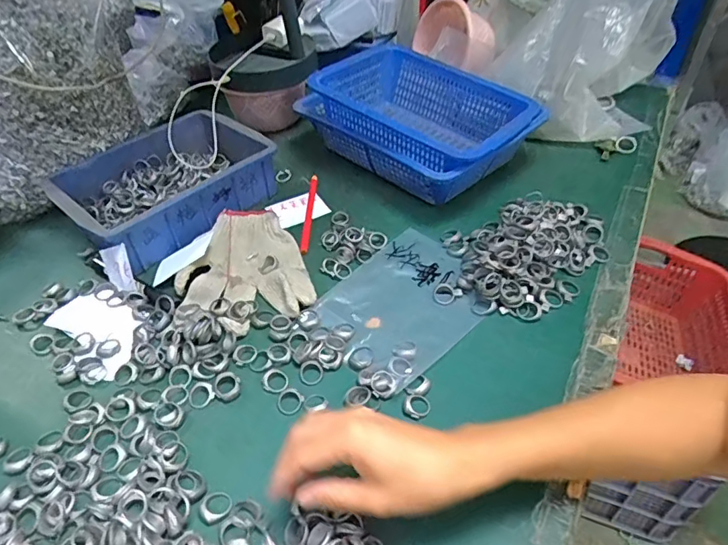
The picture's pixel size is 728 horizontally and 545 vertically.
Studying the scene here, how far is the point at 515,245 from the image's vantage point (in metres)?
0.54

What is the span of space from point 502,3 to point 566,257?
2.23 meters

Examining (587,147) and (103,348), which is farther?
(587,147)

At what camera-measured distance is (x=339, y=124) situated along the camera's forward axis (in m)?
0.69

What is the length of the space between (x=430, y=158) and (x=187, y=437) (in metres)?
0.40

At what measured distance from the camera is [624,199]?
0.64 metres

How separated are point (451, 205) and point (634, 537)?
0.83 meters

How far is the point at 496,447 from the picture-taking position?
0.33 m

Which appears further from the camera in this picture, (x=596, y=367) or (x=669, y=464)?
(x=596, y=367)

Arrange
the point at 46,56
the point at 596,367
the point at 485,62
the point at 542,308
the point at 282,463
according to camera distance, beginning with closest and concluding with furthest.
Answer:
1. the point at 282,463
2. the point at 596,367
3. the point at 542,308
4. the point at 46,56
5. the point at 485,62

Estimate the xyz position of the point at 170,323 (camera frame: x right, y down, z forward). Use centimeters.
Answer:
(-19.9, 5.2, 52.7)

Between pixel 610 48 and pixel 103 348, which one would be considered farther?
pixel 610 48

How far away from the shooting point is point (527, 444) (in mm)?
331

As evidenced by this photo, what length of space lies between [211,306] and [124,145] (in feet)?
1.08

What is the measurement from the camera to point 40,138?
25.60 inches

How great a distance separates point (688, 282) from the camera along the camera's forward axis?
1.17 meters

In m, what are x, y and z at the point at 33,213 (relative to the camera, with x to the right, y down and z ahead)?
(-0.450, -0.081, 0.697)

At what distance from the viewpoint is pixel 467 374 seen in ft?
1.58

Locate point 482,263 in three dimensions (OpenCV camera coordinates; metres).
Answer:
(0.123, -0.009, 0.533)

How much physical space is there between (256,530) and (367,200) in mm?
429

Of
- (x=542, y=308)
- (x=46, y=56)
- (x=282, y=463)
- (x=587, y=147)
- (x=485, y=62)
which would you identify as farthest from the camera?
(x=485, y=62)

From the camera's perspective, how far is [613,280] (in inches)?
21.61

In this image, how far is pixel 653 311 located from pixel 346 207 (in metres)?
0.89
